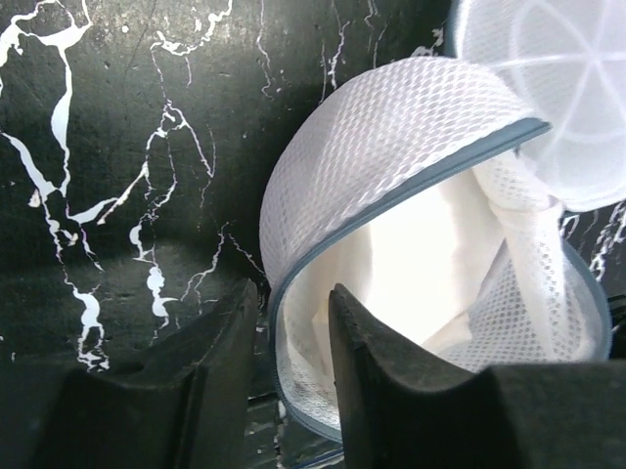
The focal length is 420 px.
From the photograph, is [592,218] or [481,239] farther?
[592,218]

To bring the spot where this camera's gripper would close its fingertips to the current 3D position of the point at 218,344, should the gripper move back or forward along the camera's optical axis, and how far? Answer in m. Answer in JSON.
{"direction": "back", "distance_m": 0.063}

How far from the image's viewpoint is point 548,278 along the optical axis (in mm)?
210

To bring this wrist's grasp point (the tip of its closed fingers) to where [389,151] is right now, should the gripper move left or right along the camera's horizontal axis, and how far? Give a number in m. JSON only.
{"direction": "right", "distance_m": 0.034}

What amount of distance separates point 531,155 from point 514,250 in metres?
0.068

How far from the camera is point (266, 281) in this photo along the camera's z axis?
0.246 metres

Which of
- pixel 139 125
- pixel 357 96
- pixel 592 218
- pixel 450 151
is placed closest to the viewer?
pixel 450 151

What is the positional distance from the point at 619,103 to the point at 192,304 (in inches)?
10.86

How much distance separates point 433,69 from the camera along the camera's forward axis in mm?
160

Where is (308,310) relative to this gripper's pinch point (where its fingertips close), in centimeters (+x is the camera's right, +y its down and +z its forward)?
(0.6, 1.4, 3.7)

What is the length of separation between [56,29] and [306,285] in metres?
0.147

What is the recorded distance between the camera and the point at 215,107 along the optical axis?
8.07 inches

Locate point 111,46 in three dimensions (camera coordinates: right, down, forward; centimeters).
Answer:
(-8.6, -8.0, 17.6)

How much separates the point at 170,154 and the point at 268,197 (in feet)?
0.181

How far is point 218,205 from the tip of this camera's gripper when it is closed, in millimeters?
89

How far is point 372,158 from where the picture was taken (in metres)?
0.150

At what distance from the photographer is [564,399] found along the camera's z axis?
0.107 feet

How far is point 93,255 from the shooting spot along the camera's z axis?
0.645 ft

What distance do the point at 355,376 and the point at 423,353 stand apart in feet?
0.074

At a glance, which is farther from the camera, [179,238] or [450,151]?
[179,238]

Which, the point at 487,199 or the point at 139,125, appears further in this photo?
the point at 487,199

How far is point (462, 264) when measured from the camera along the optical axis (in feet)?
0.765

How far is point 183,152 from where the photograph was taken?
0.203 meters

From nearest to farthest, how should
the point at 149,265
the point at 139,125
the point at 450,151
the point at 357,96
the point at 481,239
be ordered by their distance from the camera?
1. the point at 450,151
2. the point at 357,96
3. the point at 139,125
4. the point at 149,265
5. the point at 481,239

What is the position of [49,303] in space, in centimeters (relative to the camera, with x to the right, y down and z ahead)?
(-12.4, 3.3, 19.3)

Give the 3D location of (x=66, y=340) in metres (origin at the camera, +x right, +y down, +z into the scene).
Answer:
(-0.122, 0.052, 0.202)

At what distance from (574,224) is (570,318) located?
0.675ft
